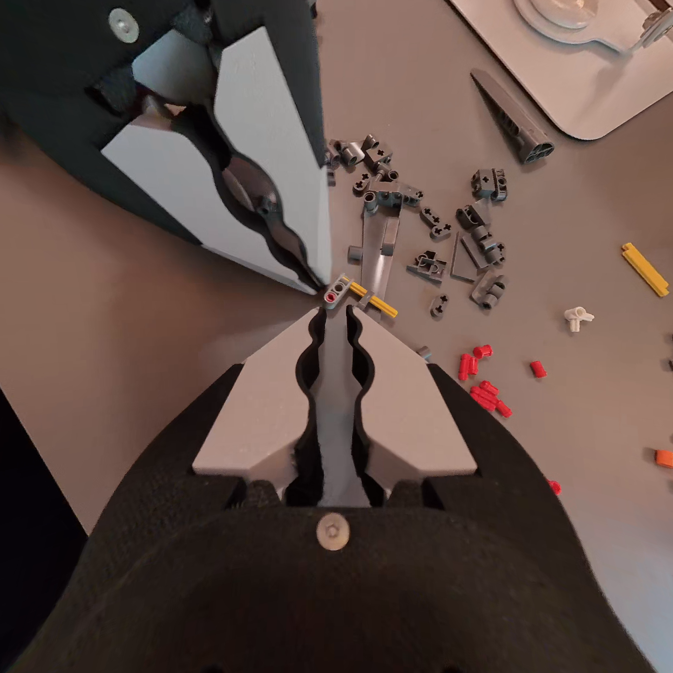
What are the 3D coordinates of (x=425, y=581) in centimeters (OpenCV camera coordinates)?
(1.4, 3.8, 4.4)

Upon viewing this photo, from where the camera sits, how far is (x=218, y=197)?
4.25 inches

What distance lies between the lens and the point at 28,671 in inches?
1.51

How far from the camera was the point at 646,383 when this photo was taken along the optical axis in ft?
0.60

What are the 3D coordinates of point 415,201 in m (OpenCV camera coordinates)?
(0.051, -0.087, 0.182)

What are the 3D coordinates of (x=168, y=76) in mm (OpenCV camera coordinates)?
(-57, -88, 96)

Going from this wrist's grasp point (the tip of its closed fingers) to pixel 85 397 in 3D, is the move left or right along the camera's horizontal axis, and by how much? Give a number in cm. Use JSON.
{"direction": "left", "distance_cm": 12.5}

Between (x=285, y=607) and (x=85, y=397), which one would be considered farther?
(x=85, y=397)

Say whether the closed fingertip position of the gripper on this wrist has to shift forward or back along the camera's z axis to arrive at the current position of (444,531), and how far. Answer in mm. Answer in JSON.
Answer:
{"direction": "back", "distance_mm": 103}

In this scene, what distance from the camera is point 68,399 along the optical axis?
0.454 feet

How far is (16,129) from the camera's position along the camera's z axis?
0.528 feet

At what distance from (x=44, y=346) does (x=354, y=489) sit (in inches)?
6.81

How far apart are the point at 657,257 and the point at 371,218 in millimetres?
214

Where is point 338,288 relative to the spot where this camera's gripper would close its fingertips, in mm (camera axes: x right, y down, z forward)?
(1, -13, 13)

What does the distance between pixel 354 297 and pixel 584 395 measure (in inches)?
6.16

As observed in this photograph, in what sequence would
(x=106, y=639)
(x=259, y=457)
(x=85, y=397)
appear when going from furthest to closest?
(x=85, y=397) → (x=259, y=457) → (x=106, y=639)

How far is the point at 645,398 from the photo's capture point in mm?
181

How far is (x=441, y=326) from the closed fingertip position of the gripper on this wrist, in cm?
6.7

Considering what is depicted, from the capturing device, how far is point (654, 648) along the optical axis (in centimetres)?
15.1

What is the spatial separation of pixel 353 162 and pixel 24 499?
33.4cm

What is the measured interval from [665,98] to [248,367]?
40.3cm

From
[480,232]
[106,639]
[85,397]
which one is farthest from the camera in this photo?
[480,232]

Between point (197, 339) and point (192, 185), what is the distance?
78 mm

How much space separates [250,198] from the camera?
173mm

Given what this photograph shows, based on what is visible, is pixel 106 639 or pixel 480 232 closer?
pixel 106 639

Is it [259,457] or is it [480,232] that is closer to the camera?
[259,457]

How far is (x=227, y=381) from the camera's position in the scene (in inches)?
3.41
